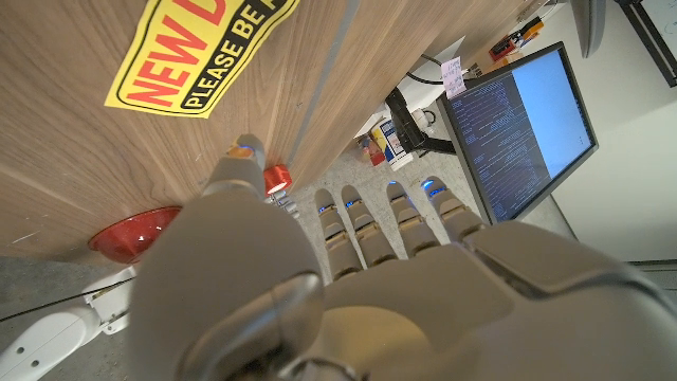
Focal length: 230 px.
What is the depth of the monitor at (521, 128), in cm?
63.7
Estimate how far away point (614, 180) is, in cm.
159.4
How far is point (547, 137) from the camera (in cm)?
73.3
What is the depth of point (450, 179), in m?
1.48
